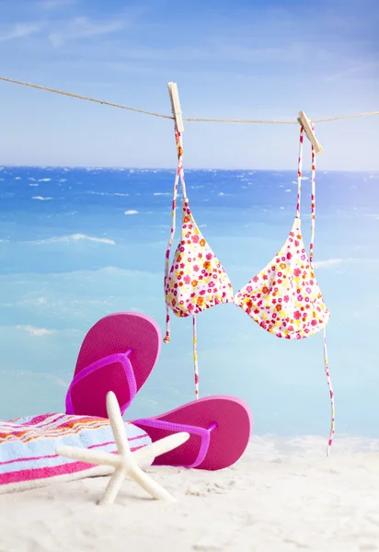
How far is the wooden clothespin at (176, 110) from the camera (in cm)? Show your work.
Edges: (171, 82), (181, 133)
True span ≈ 17.0 cm
Apparent span = √((181 - 171)² + (133 - 82)²) = 52 px
Focal length ≈ 740 px
Depth = focal length · true span / apparent span = 740 · 17.0 / 52 = 241.9 cm
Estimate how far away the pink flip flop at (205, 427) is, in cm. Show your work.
Edges: (153, 462), (251, 430)
True span ≈ 30.6 cm
Apparent span = √((251 - 153)² + (462 - 430)²) = 103 px
Depth = focal length · true span / apparent span = 740 · 30.6 / 103 = 219.8 cm
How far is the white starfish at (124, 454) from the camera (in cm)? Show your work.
Edges: (70, 446), (172, 502)
True span ≈ 28.5 cm
Apparent span = √((172 - 70)² + (502 - 446)²) = 116 px
Depth = focal length · true span / apparent span = 740 · 28.5 / 116 = 181.8 cm
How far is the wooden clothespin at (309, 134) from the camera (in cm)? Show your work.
Edges: (299, 112), (321, 152)
True span ≈ 15.1 cm
Apparent span = √((321 - 299)² + (152 - 112)²) = 46 px
Depth = focal length · true span / apparent span = 740 · 15.1 / 46 = 242.9 cm
